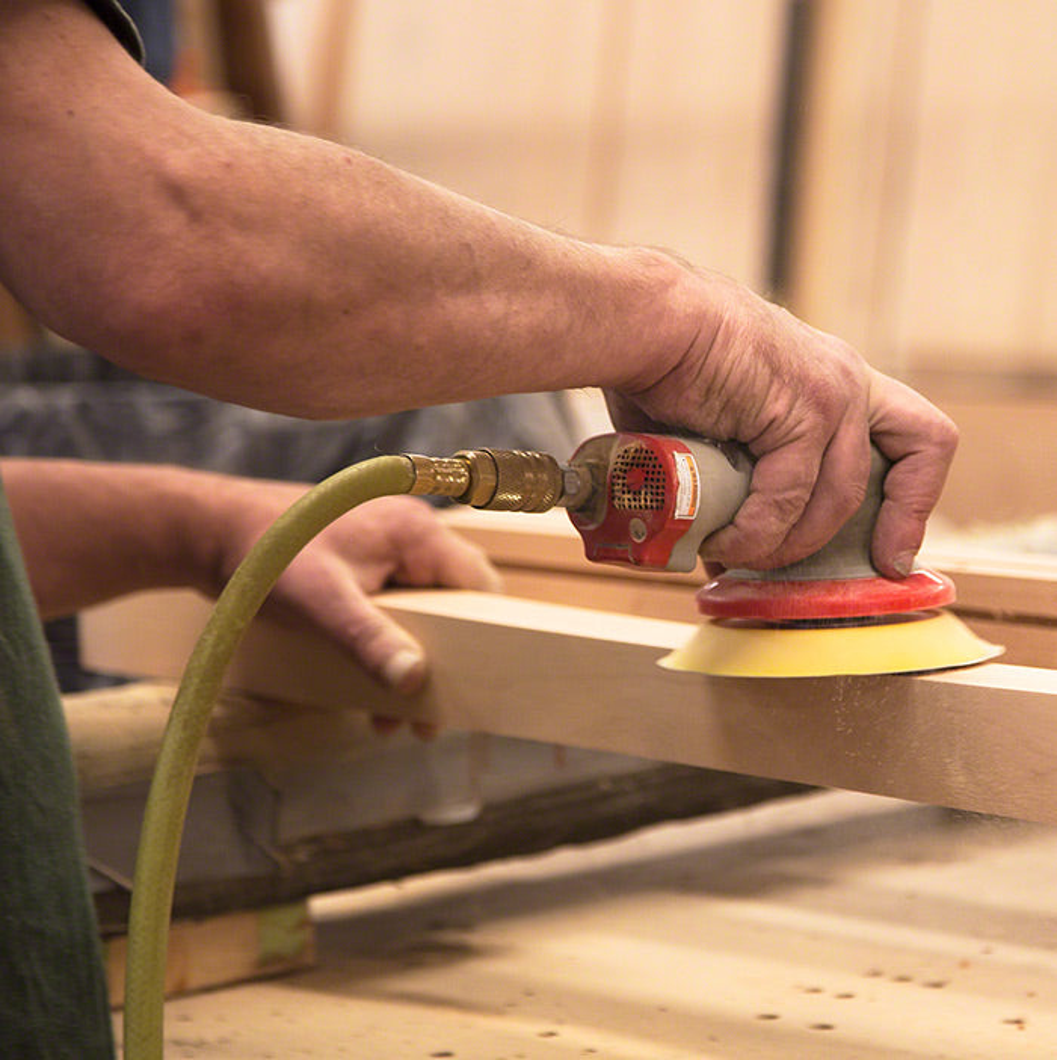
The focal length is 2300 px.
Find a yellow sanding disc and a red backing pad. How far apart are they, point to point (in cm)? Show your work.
Yellow sanding disc: at (832, 648), depth ~ 100.9 cm
Red backing pad: at (822, 598), depth ~ 101.3 cm
Difference in the image plane ~ 2.2 cm
Depth difference = 101.3 - 100.9 = 0.4 cm
Total distance = sqrt(difference in the image plane**2 + depth difference**2) = sqrt(2.2**2 + 0.4**2) = 2.2 cm
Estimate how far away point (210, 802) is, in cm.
130.4
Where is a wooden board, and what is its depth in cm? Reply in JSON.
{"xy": [224, 950], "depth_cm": 127.5}
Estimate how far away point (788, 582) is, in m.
1.023
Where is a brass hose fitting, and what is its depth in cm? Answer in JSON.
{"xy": [497, 479], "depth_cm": 96.5}
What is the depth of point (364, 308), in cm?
89.3
